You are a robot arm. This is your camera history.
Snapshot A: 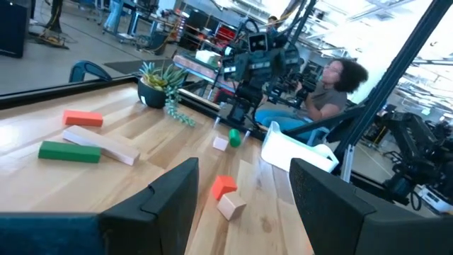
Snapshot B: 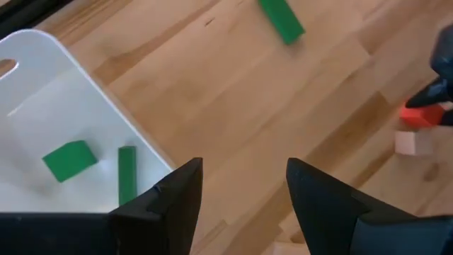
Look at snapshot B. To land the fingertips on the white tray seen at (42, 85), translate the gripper 209 millimetres to the left, 17 millimetres up and 147 millimetres forward.
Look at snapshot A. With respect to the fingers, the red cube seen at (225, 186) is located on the left.
